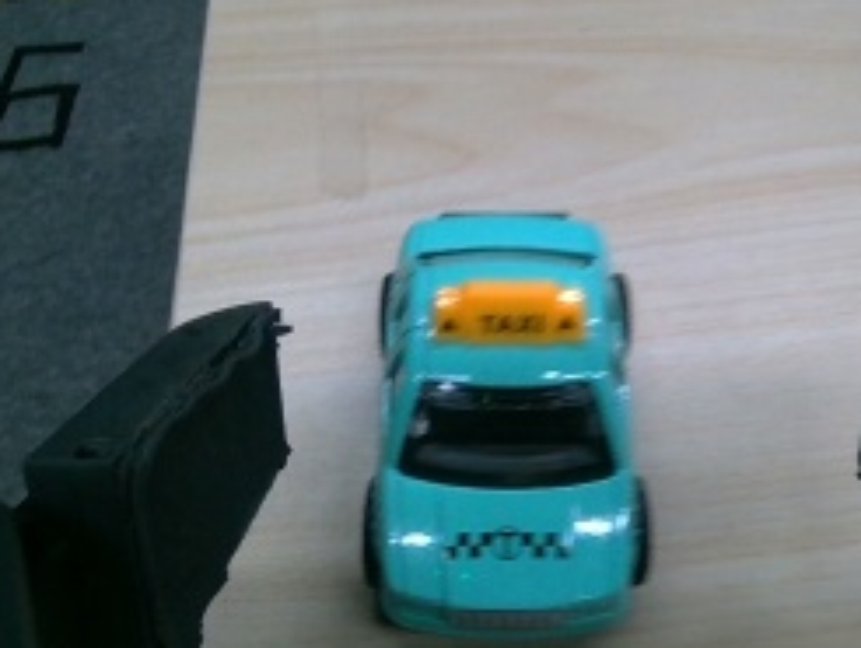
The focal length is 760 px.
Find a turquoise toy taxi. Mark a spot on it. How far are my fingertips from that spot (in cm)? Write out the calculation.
Where the fingertips would meet: at (576, 351), depth ≈ 11.2 cm
Turquoise toy taxi: at (509, 446), depth ≈ 10.1 cm
Ahead = object depth - fingertip depth = 10.1 - 11.2 = -1.1 cm
Right of the fingertips ≈ -1.0 cm
Down from the fingertips ≈ 1.2 cm
Distance = √(ahead² + right² + down²) = √((-1.1)² + (-1.0)² + 1.2²) = 1.9 cm
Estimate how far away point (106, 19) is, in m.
1.112
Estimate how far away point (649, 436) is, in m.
0.130
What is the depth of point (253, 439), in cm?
8.7
